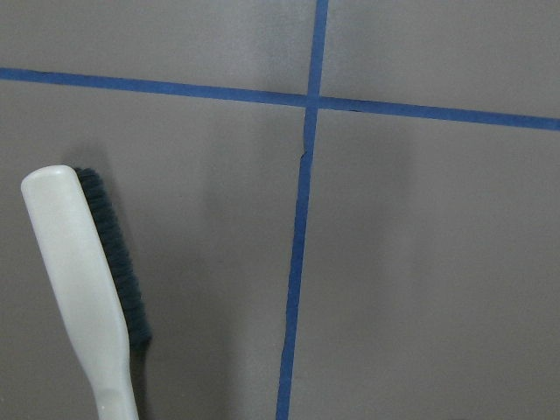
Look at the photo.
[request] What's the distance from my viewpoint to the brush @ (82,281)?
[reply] Approx. 28.7 centimetres.
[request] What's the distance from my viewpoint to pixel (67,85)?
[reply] Approx. 34.1 centimetres.
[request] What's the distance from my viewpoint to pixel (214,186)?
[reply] Approx. 33.6 centimetres.
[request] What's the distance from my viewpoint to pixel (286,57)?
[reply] Approx. 34.1 centimetres.
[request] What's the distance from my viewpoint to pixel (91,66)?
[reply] Approx. 34.1 centimetres.
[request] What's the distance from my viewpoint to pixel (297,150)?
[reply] Approx. 33.7 centimetres.
